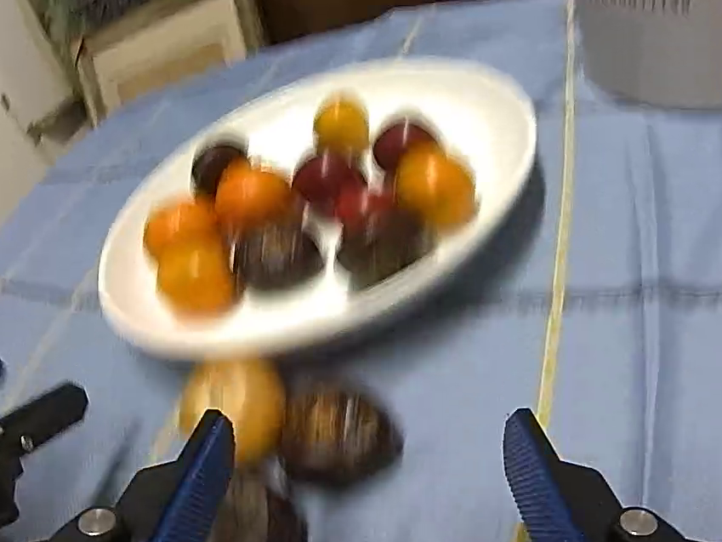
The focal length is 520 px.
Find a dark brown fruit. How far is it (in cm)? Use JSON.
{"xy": [336, 436], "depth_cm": 17.1}
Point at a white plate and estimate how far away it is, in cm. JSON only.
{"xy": [478, 111], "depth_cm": 29.3}
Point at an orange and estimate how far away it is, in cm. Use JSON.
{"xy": [190, 218], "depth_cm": 26.7}
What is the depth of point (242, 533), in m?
0.15
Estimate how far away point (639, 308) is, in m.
0.19
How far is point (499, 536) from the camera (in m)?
0.15
